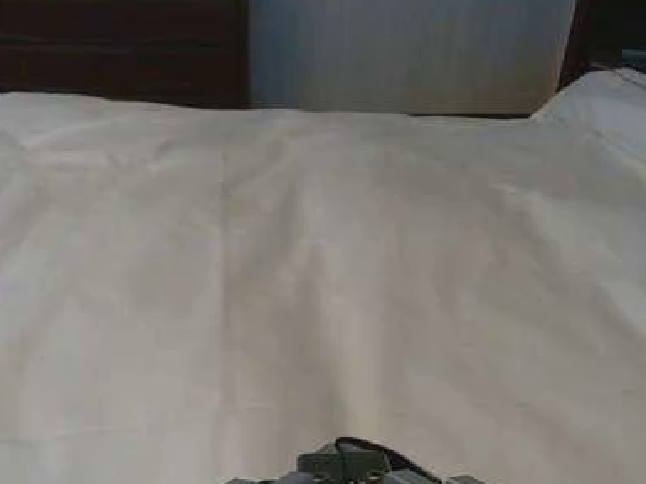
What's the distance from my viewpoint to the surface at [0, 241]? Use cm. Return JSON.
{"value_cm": 67.5}
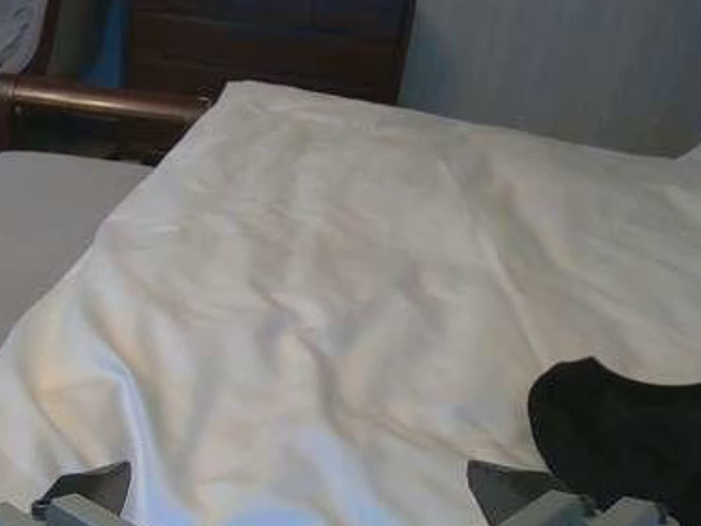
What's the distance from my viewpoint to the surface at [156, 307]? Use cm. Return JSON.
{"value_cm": 56.7}
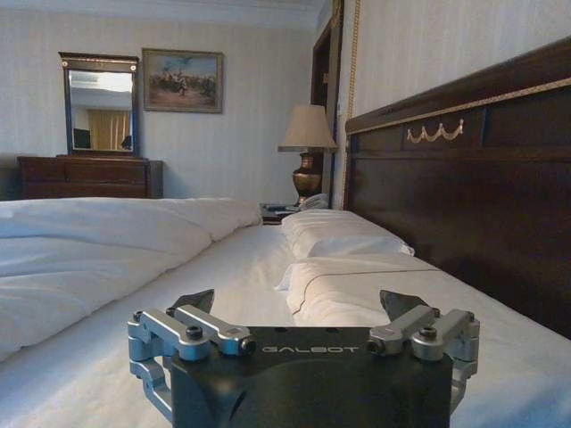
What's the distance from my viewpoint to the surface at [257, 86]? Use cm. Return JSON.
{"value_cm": 357.3}
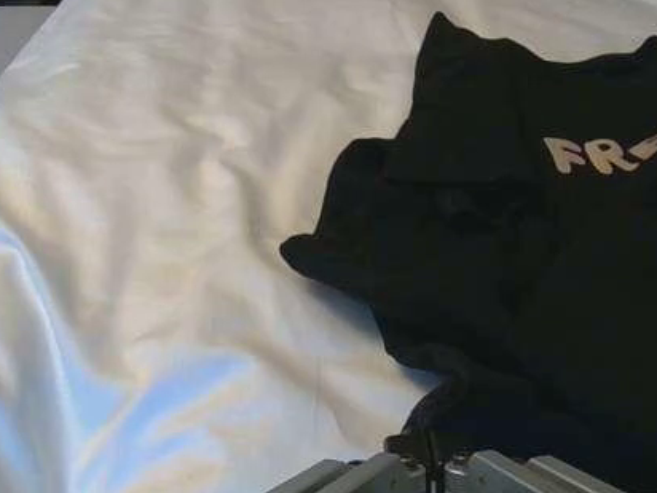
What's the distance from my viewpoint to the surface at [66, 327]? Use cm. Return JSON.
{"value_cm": 33.4}
